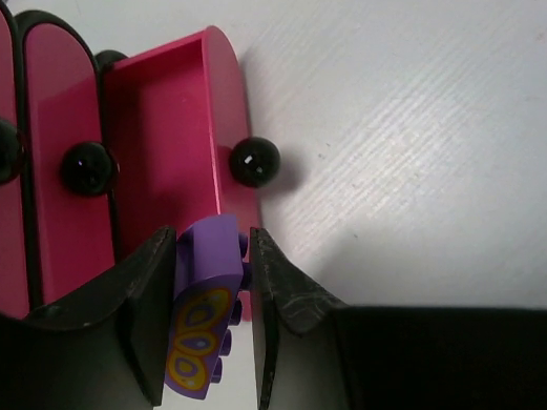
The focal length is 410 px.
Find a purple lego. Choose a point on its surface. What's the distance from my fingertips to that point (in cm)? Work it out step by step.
Where the fingertips would meet: at (213, 237), depth ≈ 14.9 cm
Purple lego: at (205, 318), depth ≈ 12.6 cm
Forward = object depth − fingertip depth = 12.6 − 14.9 = -2.3 cm
Right of the fingertips ≈ -0.2 cm
Down from the fingertips ≈ 2.2 cm
Total distance = √(forward² + right² + down²) = √((-2.3)² + (-0.2)² + 2.2²) = 3.2 cm
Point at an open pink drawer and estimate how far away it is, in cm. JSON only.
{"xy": [158, 135], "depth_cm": 29.9}
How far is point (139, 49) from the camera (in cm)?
33.3
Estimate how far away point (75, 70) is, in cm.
24.2
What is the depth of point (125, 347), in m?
0.07
